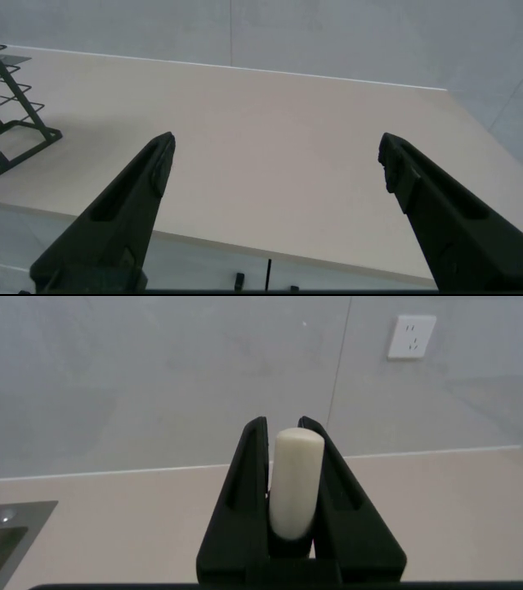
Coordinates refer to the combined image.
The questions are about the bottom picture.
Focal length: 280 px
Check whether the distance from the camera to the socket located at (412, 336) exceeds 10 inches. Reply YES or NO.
YES

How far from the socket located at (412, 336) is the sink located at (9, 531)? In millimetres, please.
875 millimetres

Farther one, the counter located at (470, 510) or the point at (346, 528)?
The counter located at (470, 510)

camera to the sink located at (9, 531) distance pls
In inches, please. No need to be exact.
20 inches

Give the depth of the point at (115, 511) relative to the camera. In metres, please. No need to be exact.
0.56 metres

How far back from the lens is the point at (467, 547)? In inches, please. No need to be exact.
20 inches

